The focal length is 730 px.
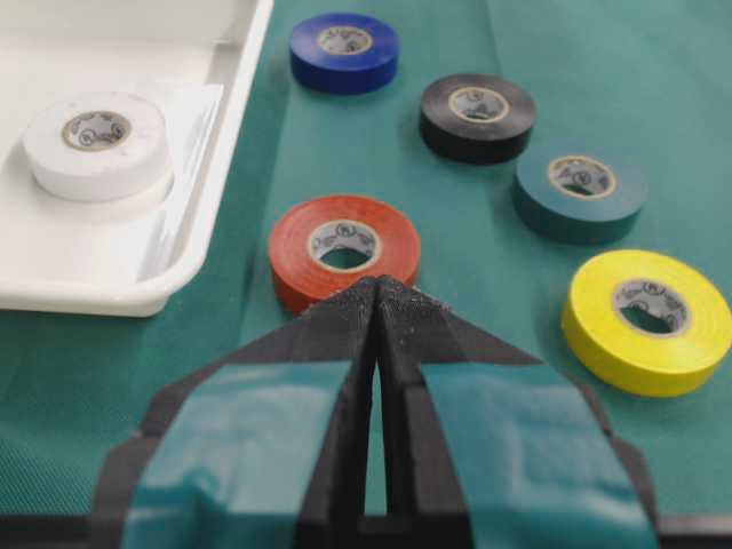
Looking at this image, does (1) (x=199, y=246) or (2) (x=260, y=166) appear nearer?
(1) (x=199, y=246)

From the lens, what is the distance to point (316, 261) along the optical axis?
0.311m

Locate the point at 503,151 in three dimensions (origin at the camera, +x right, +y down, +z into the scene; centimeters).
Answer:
(8.0, -6.3, 38.5)

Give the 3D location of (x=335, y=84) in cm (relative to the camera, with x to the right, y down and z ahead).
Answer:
(-1.0, -10.9, 42.7)

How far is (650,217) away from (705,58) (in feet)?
0.598

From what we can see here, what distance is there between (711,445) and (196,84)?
0.330 meters

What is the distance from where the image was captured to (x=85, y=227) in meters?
0.343

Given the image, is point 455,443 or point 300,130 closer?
point 455,443

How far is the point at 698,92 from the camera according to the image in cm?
45.0

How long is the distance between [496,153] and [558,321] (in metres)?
0.110

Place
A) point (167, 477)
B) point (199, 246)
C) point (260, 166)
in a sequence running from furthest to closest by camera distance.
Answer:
point (260, 166)
point (199, 246)
point (167, 477)

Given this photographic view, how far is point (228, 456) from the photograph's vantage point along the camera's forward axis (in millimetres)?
72

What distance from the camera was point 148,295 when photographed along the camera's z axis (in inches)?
10.70

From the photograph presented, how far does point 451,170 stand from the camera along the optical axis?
384 millimetres

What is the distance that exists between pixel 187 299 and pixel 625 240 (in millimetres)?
209

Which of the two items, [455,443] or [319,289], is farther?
[319,289]

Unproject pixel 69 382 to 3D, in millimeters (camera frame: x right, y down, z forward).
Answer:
(-111, 44, 284)

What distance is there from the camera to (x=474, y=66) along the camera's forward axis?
1.506ft

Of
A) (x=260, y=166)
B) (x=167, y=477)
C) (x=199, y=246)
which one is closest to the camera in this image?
(x=167, y=477)

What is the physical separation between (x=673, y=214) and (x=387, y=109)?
0.166 metres

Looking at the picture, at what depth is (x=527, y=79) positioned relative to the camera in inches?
17.78

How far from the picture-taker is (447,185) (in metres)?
0.376

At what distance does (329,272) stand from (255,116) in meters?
0.146
